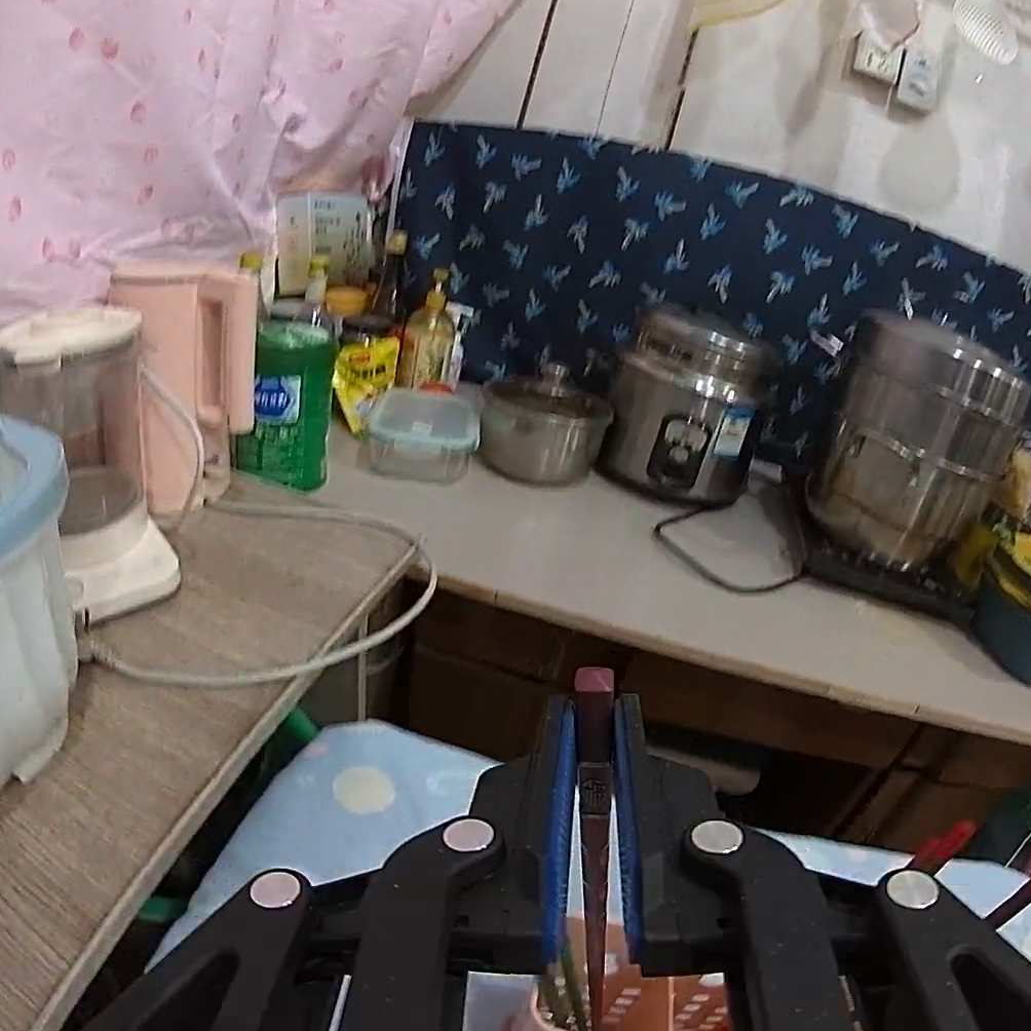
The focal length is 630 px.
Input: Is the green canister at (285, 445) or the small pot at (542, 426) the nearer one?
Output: the green canister
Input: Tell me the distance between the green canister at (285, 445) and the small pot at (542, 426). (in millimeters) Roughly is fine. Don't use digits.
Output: three hundred thirty-five millimetres
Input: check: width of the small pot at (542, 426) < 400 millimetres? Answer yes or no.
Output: yes
